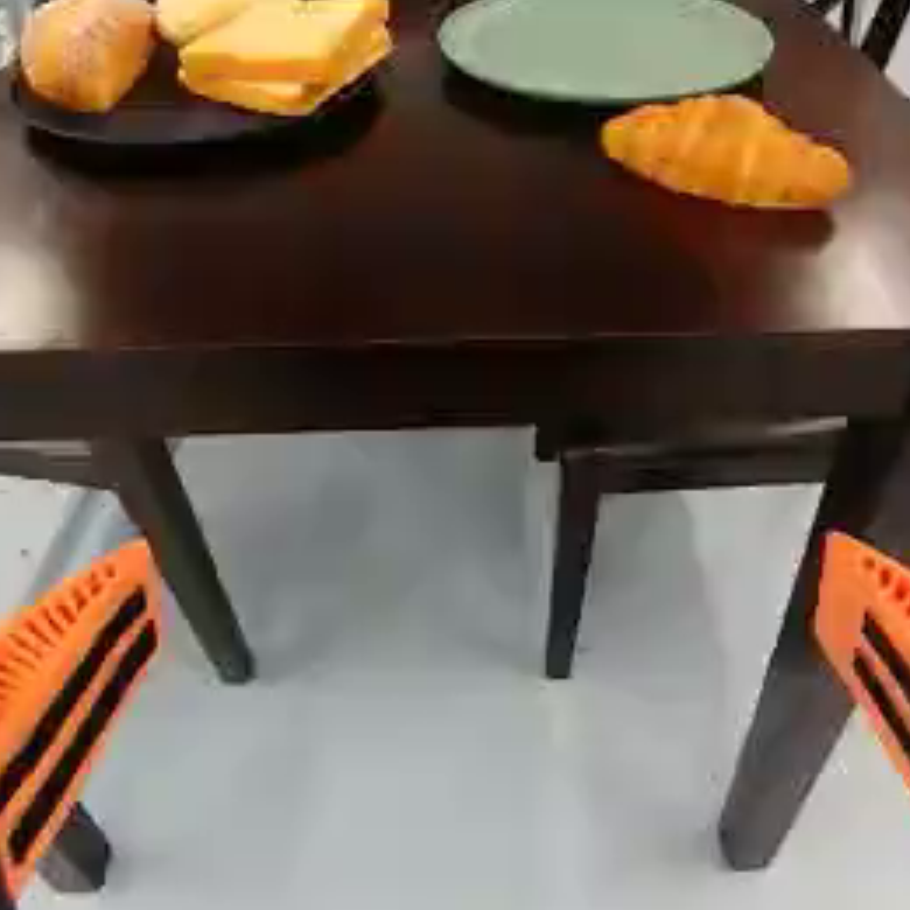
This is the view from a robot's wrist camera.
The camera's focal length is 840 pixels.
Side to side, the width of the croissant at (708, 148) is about six centimetres.
